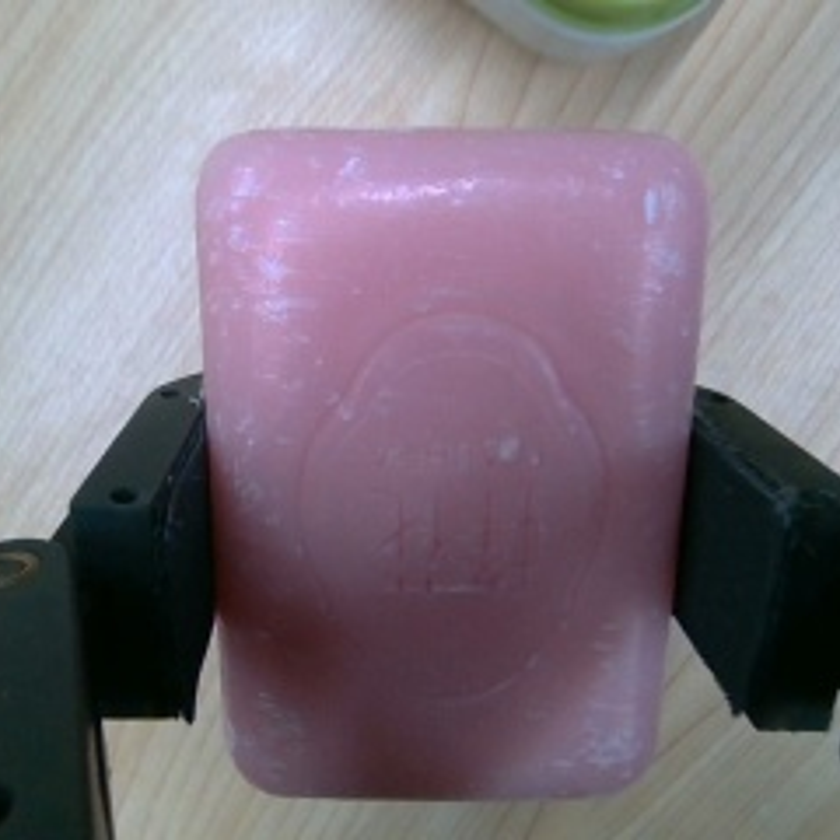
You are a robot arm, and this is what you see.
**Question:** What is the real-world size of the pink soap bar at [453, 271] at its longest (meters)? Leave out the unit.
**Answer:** 0.069

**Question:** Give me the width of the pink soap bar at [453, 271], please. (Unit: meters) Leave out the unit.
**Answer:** 0.047

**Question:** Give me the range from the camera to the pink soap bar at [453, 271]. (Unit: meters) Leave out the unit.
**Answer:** 0.069

